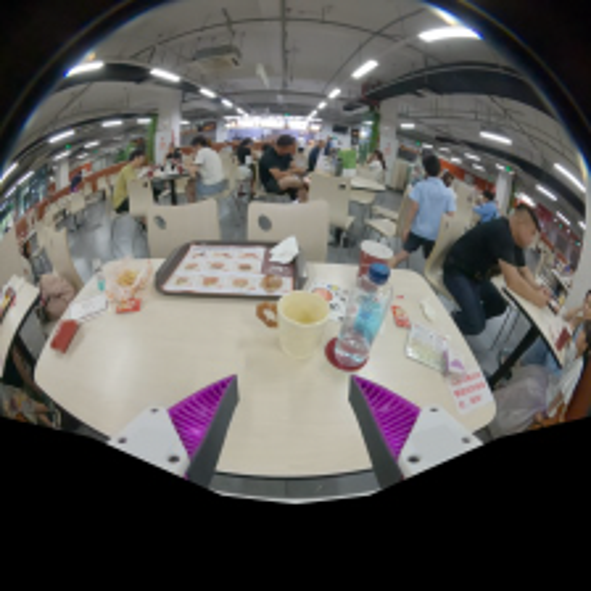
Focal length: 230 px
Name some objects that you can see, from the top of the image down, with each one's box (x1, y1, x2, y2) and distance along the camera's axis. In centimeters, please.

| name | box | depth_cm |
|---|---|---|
| beige chair | [309, 174, 354, 243] | 172.4 |
| beige chair | [127, 179, 153, 219] | 170.8 |
| beige chair | [248, 201, 330, 261] | 91.1 |
| beige chair | [148, 201, 222, 259] | 86.0 |
| beige chair | [425, 216, 464, 301] | 121.5 |
| white crumpled napkin | [269, 237, 298, 264] | 70.7 |
| red and white paper cup | [359, 240, 393, 277] | 56.3 |
| brown serving tray | [156, 240, 309, 301] | 65.0 |
| clear plastic water bottle | [335, 264, 393, 367] | 32.4 |
| yellow cup | [256, 290, 330, 359] | 46.2 |
| red sauce packet | [116, 298, 140, 314] | 48.8 |
| red sauce packet | [390, 306, 412, 330] | 55.0 |

